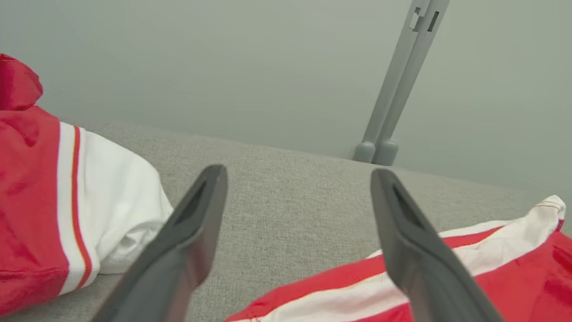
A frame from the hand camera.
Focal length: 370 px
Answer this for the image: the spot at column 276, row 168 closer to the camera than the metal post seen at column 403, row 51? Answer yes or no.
yes
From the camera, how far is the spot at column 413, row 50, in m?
0.625
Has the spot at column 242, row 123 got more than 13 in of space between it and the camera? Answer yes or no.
yes
